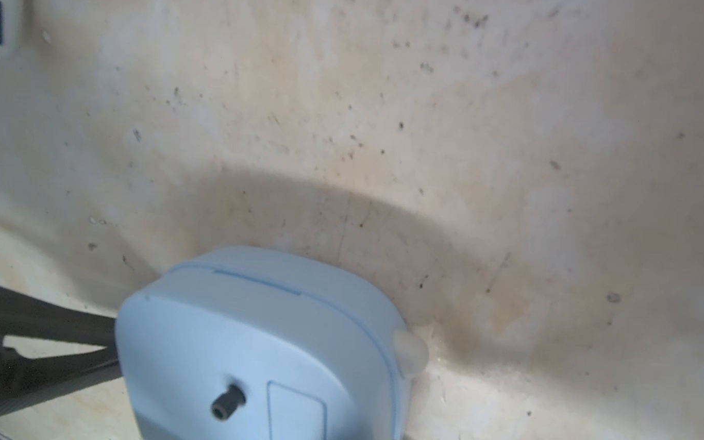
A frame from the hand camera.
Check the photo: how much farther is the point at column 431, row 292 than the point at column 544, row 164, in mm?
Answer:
20 millimetres.
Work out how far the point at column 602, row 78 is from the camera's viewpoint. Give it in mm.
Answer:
75 millimetres.
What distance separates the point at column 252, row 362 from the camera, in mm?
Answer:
85 millimetres.
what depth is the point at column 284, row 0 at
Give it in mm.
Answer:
100 millimetres.
